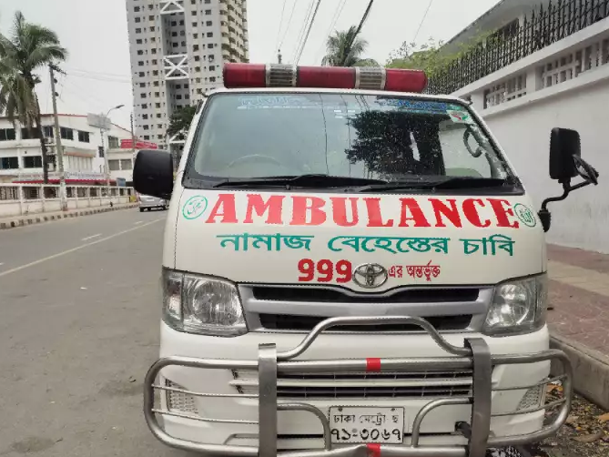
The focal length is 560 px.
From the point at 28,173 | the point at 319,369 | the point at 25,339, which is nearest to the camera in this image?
the point at 319,369

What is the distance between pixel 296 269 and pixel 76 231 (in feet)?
56.2

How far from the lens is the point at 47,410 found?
354 cm

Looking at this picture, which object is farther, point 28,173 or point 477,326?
point 28,173

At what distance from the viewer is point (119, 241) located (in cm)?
1389

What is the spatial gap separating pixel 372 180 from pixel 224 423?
4.32ft

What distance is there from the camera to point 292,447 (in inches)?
86.4

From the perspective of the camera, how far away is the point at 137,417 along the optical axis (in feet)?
11.2

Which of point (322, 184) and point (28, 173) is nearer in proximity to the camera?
point (322, 184)

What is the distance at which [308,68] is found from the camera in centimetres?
395

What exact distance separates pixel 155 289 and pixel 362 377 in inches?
223

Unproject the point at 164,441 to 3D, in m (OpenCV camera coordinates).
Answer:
(-0.57, 0.88, 2.28)

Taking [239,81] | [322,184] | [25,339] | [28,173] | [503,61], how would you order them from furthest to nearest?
[28,173] → [503,61] → [25,339] → [239,81] → [322,184]

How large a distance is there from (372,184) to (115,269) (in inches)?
295

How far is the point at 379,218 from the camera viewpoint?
238 centimetres

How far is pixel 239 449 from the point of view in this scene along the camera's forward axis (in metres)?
2.20

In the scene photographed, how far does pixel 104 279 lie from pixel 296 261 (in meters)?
6.76

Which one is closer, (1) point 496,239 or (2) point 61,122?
(1) point 496,239

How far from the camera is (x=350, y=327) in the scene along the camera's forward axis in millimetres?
2251

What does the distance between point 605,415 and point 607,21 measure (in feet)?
19.7

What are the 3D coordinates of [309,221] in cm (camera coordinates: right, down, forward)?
(2, -3, 234)

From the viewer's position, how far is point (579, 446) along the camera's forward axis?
120 inches

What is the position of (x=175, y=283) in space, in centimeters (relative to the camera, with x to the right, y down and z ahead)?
(-55, 24, 239)
